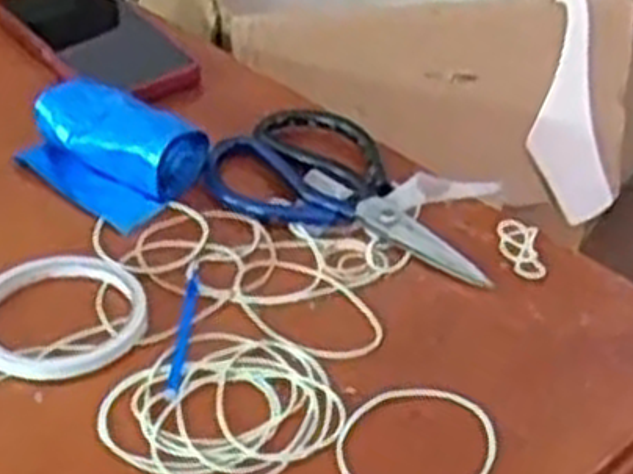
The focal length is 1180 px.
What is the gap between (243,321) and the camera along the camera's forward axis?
61.4 cm

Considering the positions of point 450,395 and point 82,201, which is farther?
point 82,201

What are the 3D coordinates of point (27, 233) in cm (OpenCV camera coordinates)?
(-16.7, -0.1, 68.3)

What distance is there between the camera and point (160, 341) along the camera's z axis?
0.61 meters

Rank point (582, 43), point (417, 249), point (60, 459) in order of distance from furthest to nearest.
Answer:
point (582, 43) → point (417, 249) → point (60, 459)

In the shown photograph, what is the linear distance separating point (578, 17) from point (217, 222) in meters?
0.37

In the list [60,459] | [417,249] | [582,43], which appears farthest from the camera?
[582,43]

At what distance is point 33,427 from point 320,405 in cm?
13.7

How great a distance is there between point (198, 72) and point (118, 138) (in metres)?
0.12

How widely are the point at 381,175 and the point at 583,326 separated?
6.34 inches

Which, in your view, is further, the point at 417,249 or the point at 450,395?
the point at 417,249

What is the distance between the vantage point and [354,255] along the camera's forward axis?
0.66 m

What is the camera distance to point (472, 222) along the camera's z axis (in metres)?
0.69

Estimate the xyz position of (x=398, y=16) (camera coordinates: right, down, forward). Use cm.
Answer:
(6.1, -16.2, 88.5)

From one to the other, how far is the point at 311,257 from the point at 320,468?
0.519ft

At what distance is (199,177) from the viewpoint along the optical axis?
27.82 inches

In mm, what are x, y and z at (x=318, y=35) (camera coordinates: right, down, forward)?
(2, -147, 880)

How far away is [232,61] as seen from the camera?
831 mm

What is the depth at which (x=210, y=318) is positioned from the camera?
616 mm

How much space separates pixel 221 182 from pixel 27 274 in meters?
0.13

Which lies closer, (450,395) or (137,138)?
(450,395)

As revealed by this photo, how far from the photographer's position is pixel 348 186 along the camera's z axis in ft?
2.31

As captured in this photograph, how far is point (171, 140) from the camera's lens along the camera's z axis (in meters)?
0.69
